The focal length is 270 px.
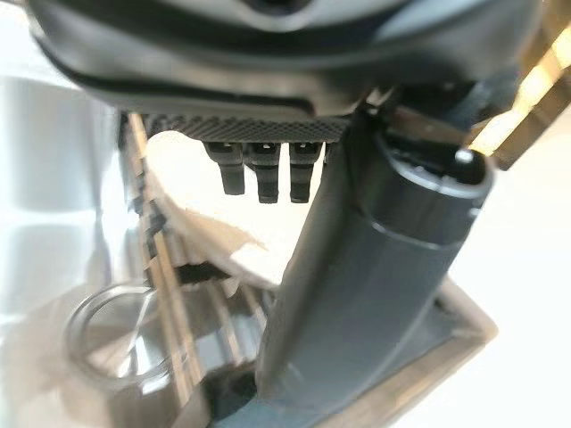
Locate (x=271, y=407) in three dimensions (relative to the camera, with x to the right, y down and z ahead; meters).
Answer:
(-0.010, 0.064, 0.098)

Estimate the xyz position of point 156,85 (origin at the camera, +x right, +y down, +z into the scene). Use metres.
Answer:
(-0.028, -0.028, 0.053)

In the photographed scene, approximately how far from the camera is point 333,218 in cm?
6.2

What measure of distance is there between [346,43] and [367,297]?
0.051 metres

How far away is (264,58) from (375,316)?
0.059 m

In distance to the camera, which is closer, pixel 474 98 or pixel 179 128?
pixel 474 98

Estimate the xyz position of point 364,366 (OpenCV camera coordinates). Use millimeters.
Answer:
(18, 38, 76)

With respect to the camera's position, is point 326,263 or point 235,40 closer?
point 235,40

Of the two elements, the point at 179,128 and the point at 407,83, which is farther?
the point at 179,128

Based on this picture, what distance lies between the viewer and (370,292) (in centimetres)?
6.2

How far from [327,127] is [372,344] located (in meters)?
0.058

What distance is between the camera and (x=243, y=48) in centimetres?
4.5

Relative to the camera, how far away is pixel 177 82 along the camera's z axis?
5.2 cm

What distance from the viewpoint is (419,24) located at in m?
0.039

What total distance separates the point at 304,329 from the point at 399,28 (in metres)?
0.067

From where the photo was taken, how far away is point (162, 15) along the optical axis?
0.137 ft

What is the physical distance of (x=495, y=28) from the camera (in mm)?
41

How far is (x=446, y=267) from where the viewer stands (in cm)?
6.2

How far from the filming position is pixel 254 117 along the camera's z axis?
0.064 m

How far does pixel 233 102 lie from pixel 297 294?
0.162ft

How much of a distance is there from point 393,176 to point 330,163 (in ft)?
0.067
